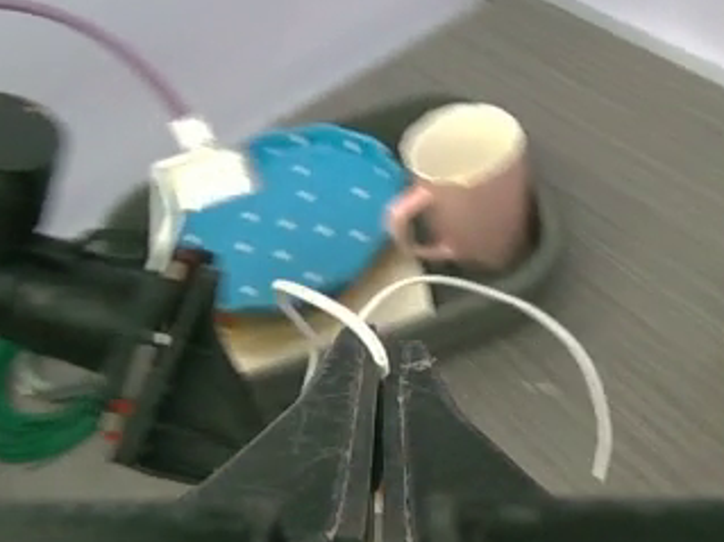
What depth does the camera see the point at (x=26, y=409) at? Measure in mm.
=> Depth: 708 mm.
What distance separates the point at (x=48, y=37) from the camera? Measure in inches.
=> Its depth is about 31.6 in.
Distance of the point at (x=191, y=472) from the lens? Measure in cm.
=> Depth: 42.7 cm.
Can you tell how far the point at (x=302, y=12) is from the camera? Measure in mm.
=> I'd say 926 mm.
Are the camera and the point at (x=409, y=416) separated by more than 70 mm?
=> yep
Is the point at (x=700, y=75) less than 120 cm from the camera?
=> yep
